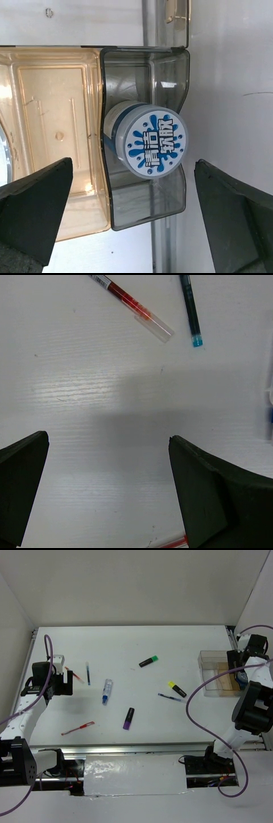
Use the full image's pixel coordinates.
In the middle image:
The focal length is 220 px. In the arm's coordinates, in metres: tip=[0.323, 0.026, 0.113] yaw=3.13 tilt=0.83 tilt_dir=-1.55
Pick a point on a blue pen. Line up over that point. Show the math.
Blue pen: at (190, 309)
Going straight down, the gripper lands at: (114, 423)
Error right in the picture: about 0.079 m
Error up in the picture: about 0.122 m
Picture right, in the arm's axes = (cos(yaw), sin(yaw)) = (cos(3.13), sin(3.13)) = (-1.000, 0.012)
Picture up, in the arm's axes = (-sin(yaw), cos(yaw)) = (-0.012, -1.000)
Move = error right * picture right + error up * picture up = 0.079 * (-1.000, 0.012) + 0.122 * (-0.012, -1.000) = (-0.080, -0.121) m
Goal = tip + move = (0.323, 0.026) + (-0.080, -0.121) = (0.243, -0.095) m
Distance to move = sqrt((-0.080)^2 + (-0.121)^2) = 0.145 m
Lined up before the move (within 0.02 m)? 0.145 >= 0.02, so no
